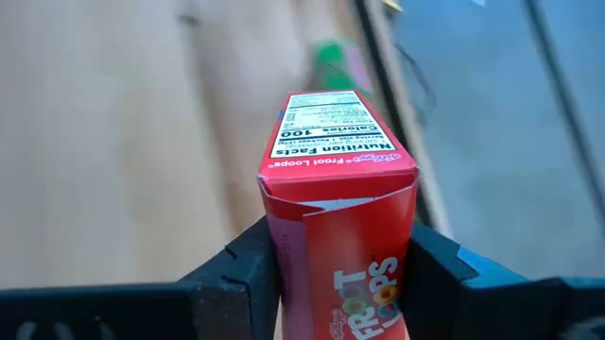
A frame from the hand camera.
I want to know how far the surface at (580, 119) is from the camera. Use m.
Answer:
The depth of the surface at (580, 119) is 1.507 metres.
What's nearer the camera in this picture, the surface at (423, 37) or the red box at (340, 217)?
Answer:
For the surface at (423, 37) versus the red box at (340, 217), closer to the camera is the red box at (340, 217).
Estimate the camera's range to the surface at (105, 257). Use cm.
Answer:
The z-distance from the camera to the surface at (105, 257) is 26.7 centimetres.
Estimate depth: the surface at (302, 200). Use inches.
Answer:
The camera is separated from the surface at (302, 200) by 2.9 inches.
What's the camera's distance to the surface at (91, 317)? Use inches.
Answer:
In camera coordinates, the surface at (91, 317) has a depth of 1.4 inches.
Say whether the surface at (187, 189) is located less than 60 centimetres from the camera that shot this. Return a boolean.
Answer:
True
